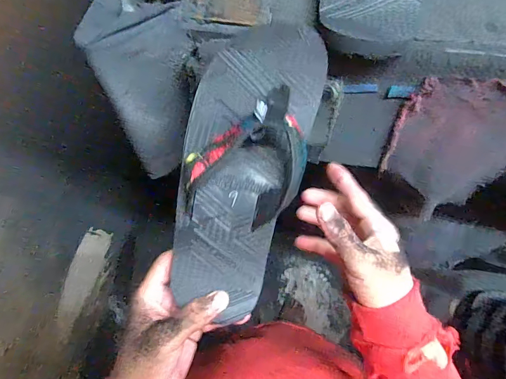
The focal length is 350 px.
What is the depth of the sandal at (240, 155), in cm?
30.7
